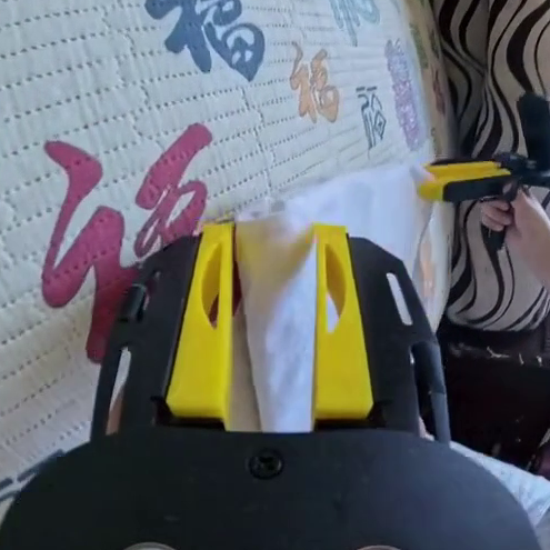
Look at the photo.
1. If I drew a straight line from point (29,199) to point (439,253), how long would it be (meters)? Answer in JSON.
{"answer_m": 0.540}
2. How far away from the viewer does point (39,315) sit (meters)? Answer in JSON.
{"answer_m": 0.104}
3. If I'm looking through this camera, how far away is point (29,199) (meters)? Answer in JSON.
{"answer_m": 0.093}
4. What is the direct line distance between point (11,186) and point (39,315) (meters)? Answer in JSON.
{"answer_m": 0.051}
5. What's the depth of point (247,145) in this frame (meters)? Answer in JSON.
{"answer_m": 0.163}
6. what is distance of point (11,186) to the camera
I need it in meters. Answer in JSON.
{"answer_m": 0.087}
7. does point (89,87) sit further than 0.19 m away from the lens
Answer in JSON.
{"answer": false}
